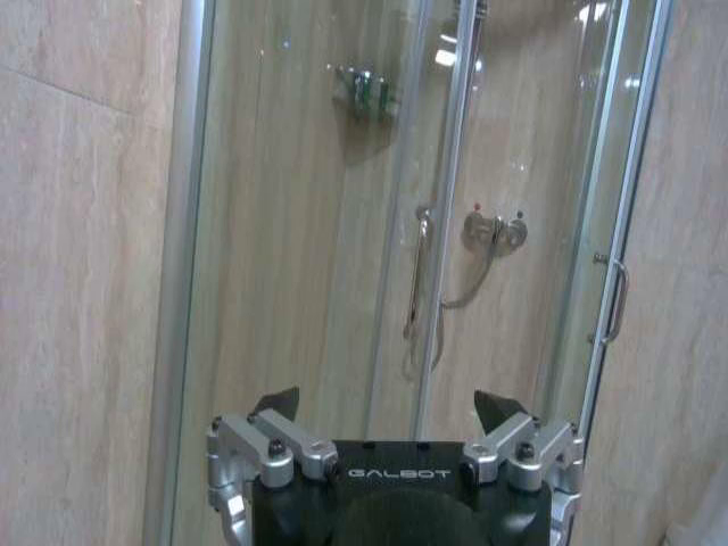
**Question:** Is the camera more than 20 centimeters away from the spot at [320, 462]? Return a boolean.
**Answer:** false

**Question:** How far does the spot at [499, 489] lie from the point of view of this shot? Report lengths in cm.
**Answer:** 13.2 centimeters

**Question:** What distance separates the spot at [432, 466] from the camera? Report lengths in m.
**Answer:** 0.146 meters

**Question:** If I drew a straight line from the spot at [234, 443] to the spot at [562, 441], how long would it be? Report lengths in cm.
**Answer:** 13.0 centimeters

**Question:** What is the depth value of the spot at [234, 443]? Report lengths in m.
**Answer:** 0.142 meters

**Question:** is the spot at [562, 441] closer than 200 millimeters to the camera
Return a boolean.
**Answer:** true

